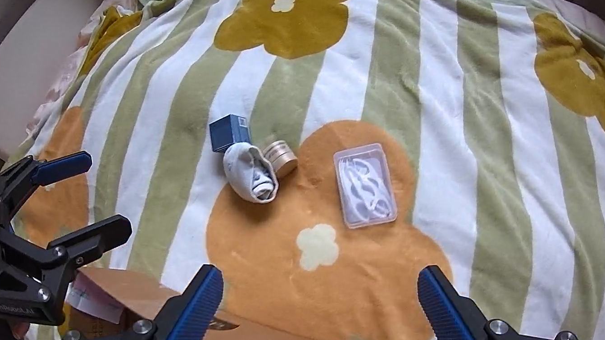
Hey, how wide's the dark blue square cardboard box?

4.6 cm

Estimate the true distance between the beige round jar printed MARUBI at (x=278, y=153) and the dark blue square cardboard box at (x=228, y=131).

6.7 cm

